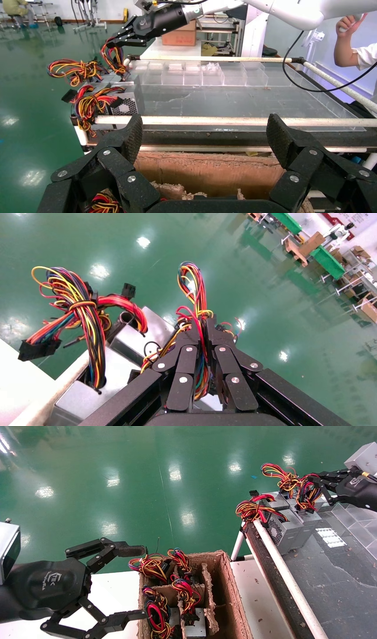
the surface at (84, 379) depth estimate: 22.3 cm
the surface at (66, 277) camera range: 24.5 cm
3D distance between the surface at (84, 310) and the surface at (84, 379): 8.2 cm
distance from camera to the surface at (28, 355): 20.0 cm
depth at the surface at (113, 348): 26.2 cm
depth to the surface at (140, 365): 26.9 cm
